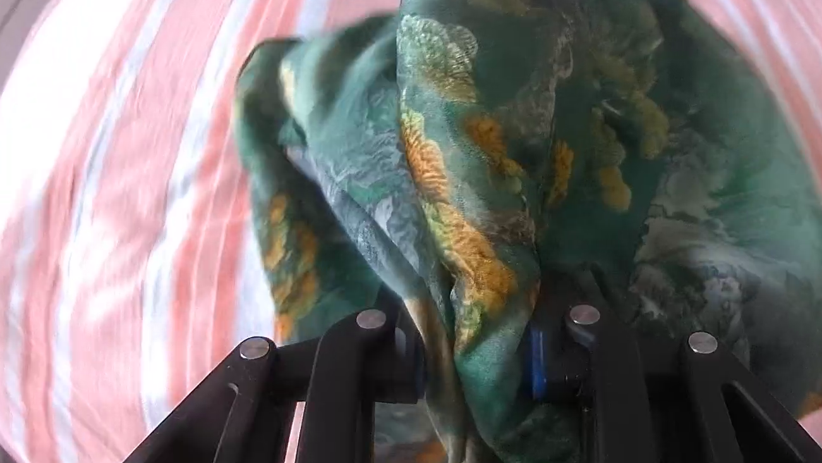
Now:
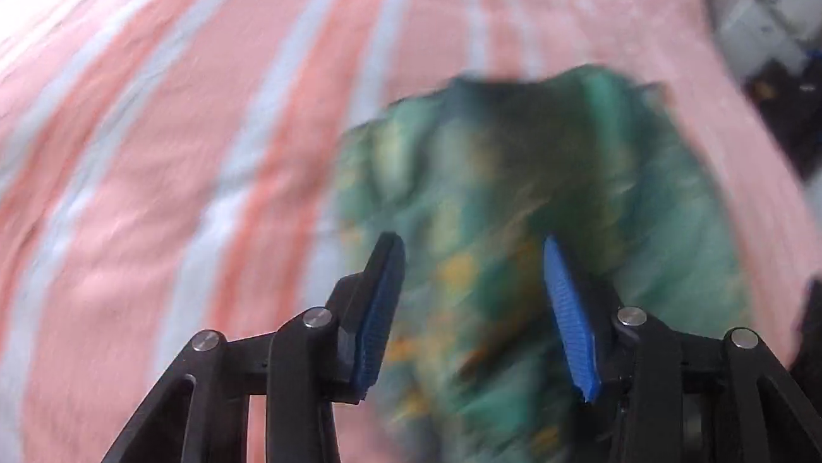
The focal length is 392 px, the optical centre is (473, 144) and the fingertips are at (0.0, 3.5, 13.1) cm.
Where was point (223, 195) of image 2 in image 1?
[175, 202]
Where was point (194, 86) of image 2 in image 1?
[145, 109]
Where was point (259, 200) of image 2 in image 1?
[200, 200]
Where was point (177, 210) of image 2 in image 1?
[142, 226]
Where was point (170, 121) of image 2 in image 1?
[130, 148]
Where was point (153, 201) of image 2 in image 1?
[125, 224]
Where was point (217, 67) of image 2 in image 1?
[162, 83]
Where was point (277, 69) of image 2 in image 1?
[214, 63]
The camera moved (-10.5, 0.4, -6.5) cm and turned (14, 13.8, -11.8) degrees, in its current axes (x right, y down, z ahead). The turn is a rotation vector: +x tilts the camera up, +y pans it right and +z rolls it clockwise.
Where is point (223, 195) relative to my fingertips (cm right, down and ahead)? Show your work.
Match in image 1: (175, 202)
Lens distortion: too large to triangulate
Depth ≈ 21.1 cm
Right of the camera ≈ -15.9 cm
Down from the camera ≈ 3.3 cm
From the fingertips = (right, down, depth) − fingertips = (-15.9, 3.3, 21.1) − (0.0, 3.5, 13.1) = (-15.9, -0.2, 8.0) cm
Between the fingers? no
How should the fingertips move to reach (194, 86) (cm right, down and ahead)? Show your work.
Match in image 1: (145, 109)
Lens distortion: too large to triangulate
Depth ≈ 24.4 cm
Right of the camera ≈ -21.6 cm
Down from the camera ≈ -4.4 cm
From the fingertips = (right, down, depth) − fingertips = (-21.6, -4.4, 24.4) − (0.0, 3.5, 13.1) = (-21.6, -7.9, 11.3) cm
Between the fingers? no
